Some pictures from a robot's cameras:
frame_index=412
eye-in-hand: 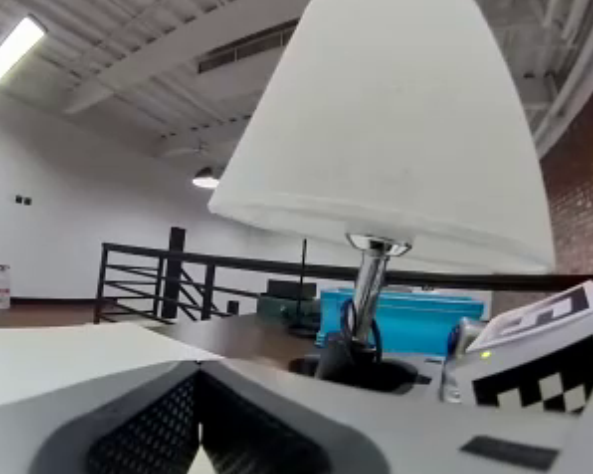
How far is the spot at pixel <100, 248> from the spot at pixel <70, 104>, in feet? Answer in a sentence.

Measured in 3D, the distance from the spot at pixel <100, 248> to the spot at pixel <70, 104> is 7.0 ft.

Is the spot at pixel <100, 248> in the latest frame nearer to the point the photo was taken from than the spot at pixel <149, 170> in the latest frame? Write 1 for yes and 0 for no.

1

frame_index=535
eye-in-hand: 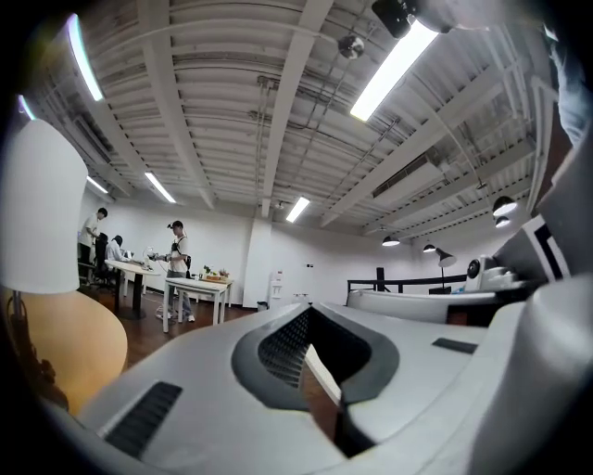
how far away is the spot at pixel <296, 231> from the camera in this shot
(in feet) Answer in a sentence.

Along the camera's viewing axis, the spot at pixel <296, 231> is 14.3 ft out.

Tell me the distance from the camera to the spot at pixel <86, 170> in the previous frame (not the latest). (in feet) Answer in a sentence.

Measured from the camera, the spot at pixel <86, 170> in the previous frame (not the latest) is 11.2 ft away.

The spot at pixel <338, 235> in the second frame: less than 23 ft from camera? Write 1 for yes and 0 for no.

1

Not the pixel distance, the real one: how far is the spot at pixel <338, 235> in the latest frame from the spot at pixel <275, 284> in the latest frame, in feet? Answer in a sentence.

A straight line from the spot at pixel <338, 235> in the latest frame to the spot at pixel <275, 284> in the latest frame would be 8.9 ft long.

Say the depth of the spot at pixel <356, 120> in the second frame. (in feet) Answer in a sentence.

The picture puts the spot at pixel <356, 120> in the second frame at a depth of 5.2 ft.

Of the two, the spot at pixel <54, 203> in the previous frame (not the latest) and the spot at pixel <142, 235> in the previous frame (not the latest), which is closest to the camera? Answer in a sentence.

Of the spot at pixel <54, 203> in the previous frame (not the latest) and the spot at pixel <142, 235> in the previous frame (not the latest), the one in front from the camera's view is the spot at pixel <54, 203> in the previous frame (not the latest).

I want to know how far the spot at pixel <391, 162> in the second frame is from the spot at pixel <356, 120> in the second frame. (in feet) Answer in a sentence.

Measured in 3D, the distance from the spot at pixel <391, 162> in the second frame to the spot at pixel <356, 120> in the second frame is 3.2 ft.

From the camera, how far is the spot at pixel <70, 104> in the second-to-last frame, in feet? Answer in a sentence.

The spot at pixel <70, 104> in the second-to-last frame sits 9.6 ft from the camera.

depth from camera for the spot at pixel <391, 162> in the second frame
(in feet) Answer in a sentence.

The spot at pixel <391, 162> in the second frame has a depth from the camera of 6.7 ft.

